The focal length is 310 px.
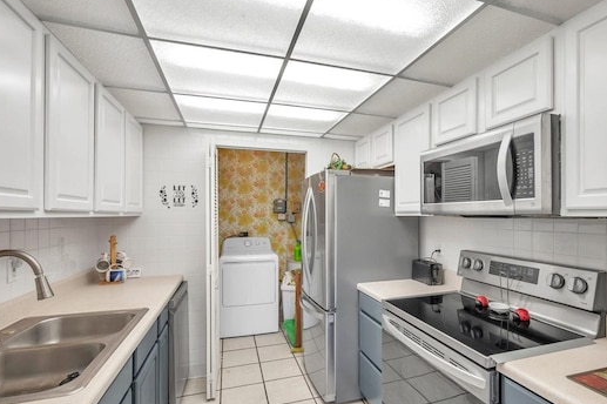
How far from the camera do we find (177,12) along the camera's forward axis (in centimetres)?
126

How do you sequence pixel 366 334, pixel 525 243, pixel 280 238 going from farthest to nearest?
1. pixel 280 238
2. pixel 366 334
3. pixel 525 243

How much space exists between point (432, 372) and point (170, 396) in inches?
69.4

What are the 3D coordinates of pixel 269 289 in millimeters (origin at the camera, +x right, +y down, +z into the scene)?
(-386, 1036, 3619)

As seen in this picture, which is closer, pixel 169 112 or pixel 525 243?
pixel 525 243

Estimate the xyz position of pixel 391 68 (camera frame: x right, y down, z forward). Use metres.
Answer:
(0.48, -0.71, 1.65)

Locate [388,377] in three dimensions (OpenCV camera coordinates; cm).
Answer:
(51, 105, 176)

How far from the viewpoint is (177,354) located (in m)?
2.27

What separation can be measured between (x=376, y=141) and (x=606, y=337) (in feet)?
6.65

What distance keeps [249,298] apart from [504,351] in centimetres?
286

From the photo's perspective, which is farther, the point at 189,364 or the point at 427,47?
the point at 189,364

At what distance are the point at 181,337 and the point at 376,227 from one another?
1.73m

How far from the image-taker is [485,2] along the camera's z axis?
1.12 m

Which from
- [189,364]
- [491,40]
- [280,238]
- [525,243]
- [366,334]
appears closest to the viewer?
[491,40]

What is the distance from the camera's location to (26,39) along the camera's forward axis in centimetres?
123

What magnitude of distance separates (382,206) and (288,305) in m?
2.06

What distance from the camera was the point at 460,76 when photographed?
5.54 ft

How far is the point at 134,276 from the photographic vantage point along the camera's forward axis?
105 inches

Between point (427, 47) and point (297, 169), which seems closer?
point (427, 47)

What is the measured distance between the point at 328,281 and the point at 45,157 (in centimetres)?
167

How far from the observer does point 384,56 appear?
5.03 ft

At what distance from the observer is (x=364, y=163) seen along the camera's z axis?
3.03 meters

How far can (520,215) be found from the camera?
131cm
